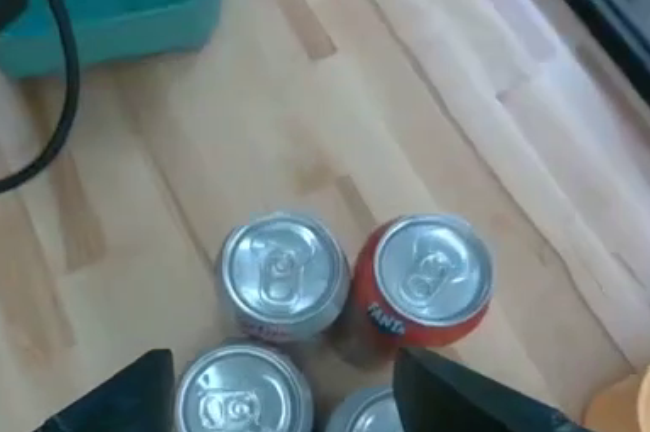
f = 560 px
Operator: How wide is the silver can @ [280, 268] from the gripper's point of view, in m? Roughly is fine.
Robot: Approximately 0.06m
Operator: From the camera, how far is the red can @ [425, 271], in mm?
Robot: Approximately 249mm
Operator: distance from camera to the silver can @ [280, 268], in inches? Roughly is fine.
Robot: Approximately 10in
